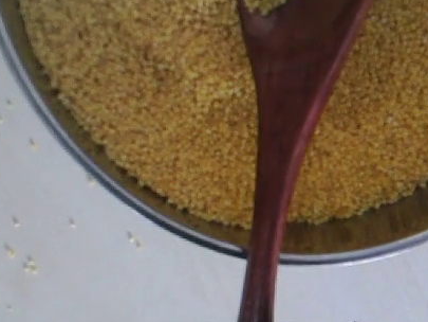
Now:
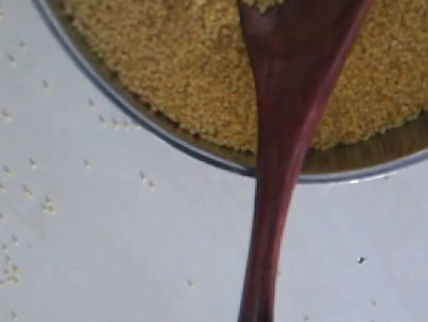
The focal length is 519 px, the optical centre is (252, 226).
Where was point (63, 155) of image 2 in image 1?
[48, 213]
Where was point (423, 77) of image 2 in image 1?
[418, 154]
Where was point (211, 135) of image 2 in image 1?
[200, 210]
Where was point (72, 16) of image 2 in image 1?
[58, 90]
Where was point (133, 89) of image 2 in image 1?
[120, 163]
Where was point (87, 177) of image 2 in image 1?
[71, 236]
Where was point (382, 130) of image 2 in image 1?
[376, 205]
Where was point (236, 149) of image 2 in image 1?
[225, 224]
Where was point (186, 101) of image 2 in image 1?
[175, 175]
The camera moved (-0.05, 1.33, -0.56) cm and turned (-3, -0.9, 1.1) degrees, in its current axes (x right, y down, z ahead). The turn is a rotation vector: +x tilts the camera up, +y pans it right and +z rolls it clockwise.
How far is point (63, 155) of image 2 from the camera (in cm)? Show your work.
Same point in image 1: (48, 213)
Lens distortion: small
With the camera's turn undone = (48, 213) rotated by (3, 0.9, -1.1) degrees = (56, 190)
Parallax in y = 190 - 155 = 35 px
Pixels from centre = 190 - 226 = -36 px
Depth = (focal length * move down - pixels from centre * move ahead) / parallax = (519 * 1.33 - (-36) * (-0.56)) / 35 = (690.27 - 20.16) / 35 = 670.11 / 35 = 19.1 cm
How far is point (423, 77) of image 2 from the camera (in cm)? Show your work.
Same point in image 1: (418, 154)
Lens distortion: small
With the camera's turn undone = (418, 154) rotated by (3, 0.9, -1.1) degrees = (427, 122)
Parallax in y = 122 - 77 = 45 px
Pixels from centre = 122 - 226 = -104 px
Depth = (focal length * move down - pixels from centre * move ahead) / parallax = (519 * 1.33 - (-104) * (-0.56)) / 45 = (690.27 - 58.24) / 45 = 632.03 / 45 = 14.0 cm
